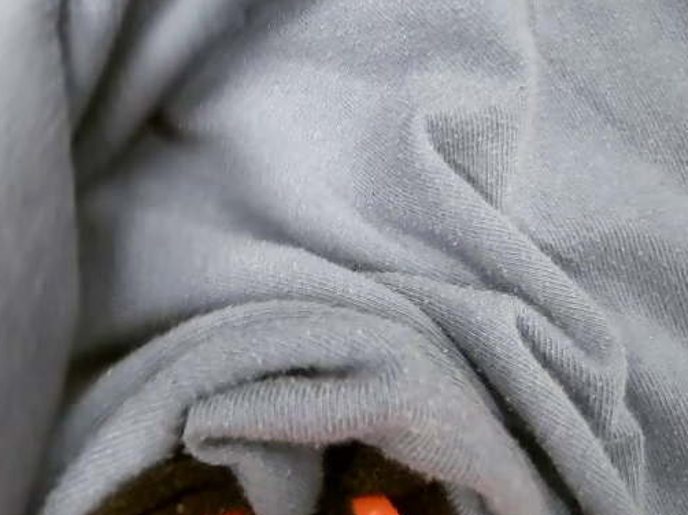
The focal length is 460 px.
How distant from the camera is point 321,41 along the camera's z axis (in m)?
0.093

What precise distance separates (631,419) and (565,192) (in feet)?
0.134

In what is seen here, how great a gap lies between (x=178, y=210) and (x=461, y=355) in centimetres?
5.9

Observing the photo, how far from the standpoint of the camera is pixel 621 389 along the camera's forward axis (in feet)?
0.283

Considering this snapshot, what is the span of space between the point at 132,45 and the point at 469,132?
0.067m

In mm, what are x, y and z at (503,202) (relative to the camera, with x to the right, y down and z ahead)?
(28, -10, 90)

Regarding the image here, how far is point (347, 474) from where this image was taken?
8.2 centimetres

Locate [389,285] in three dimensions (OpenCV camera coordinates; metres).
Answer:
(0.008, 0.005, 0.088)

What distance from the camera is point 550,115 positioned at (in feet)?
0.314

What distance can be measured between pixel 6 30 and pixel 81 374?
0.064 metres

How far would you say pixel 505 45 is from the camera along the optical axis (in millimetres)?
88

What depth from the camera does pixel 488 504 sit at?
0.087m

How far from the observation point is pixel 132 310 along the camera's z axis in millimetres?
85

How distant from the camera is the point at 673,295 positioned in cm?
9.4

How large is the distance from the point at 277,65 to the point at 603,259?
0.237 feet

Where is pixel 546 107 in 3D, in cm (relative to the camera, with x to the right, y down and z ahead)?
(3.8, -2.9, 9.6)

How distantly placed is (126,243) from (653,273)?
9.9 centimetres

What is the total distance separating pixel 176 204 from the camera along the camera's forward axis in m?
0.090
